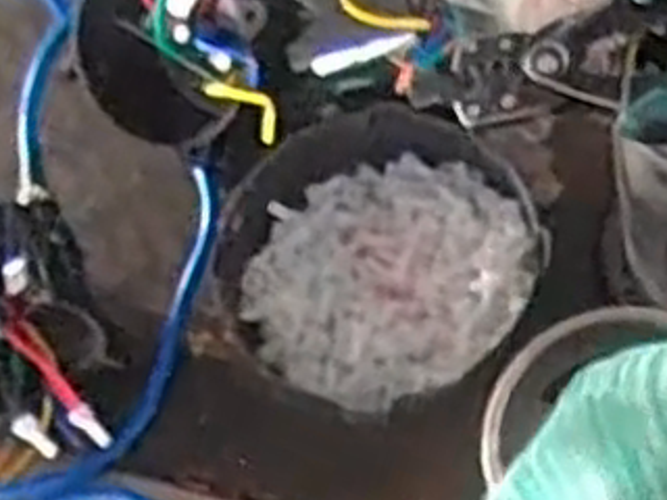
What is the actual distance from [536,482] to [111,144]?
463 mm

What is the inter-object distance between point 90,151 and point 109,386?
0.422 ft

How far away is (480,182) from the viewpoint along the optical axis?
65.4 centimetres

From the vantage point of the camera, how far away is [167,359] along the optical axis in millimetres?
663

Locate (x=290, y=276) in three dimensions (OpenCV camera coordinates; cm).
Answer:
(-1.9, 1.2, 66.7)

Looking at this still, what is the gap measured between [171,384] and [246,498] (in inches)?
2.53

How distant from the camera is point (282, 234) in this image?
0.678 m

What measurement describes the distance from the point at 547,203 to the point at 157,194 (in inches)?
7.53

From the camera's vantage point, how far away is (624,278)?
0.592 meters

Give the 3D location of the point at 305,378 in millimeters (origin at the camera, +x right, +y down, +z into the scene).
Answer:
(-12, 57, 635)

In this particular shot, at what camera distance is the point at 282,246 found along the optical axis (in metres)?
0.676

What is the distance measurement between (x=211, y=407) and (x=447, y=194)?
14.5cm

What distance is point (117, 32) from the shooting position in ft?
2.298

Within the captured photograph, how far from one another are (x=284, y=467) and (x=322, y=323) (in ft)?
0.219

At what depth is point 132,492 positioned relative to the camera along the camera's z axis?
64.5cm

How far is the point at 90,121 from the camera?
72.1 centimetres

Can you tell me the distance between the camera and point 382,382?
626 millimetres

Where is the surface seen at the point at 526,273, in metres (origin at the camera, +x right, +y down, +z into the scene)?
(0.086, 0.011, 0.620)
